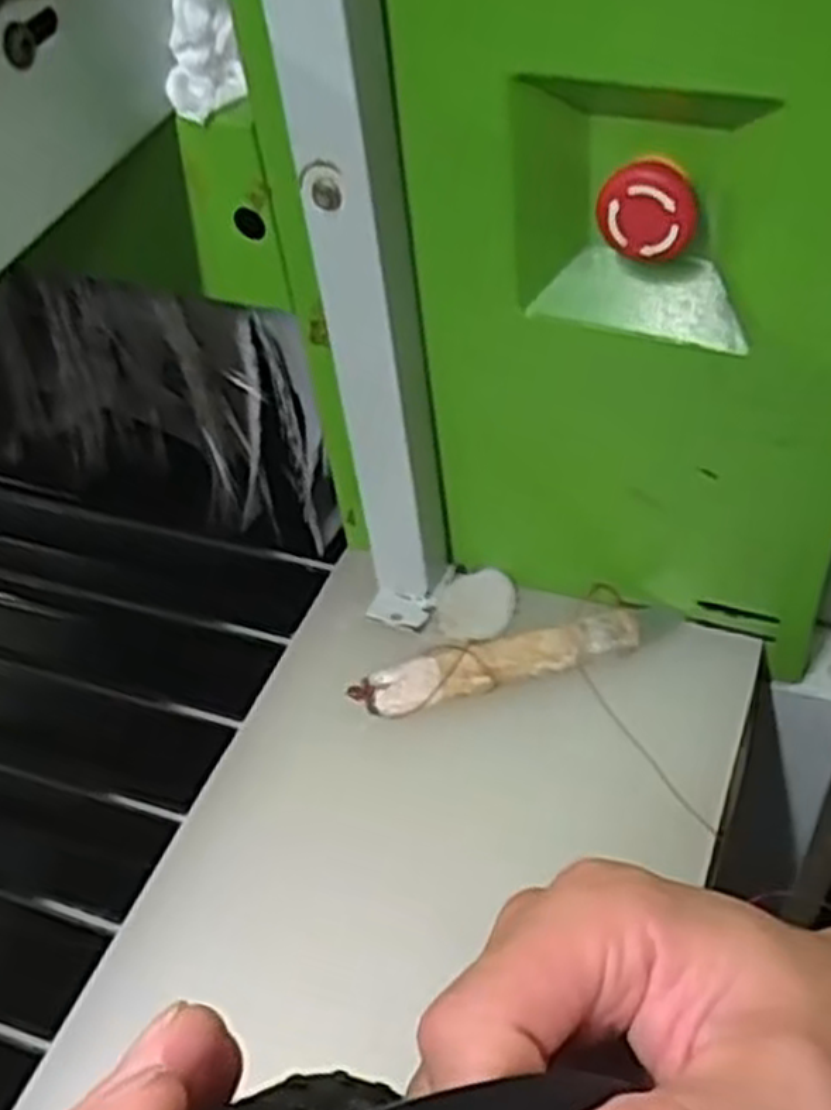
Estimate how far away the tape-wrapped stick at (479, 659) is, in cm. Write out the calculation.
Opposite edges: (351, 700), (643, 618)
Real span ≈ 15.2 cm
Span in pixels = √((643 - 351)² + (700 - 618)²) = 303 px
Focal length ≈ 1110 px
Depth = focal length · real span / span in pixels = 1110 · 15.2 / 303 = 55.7 cm
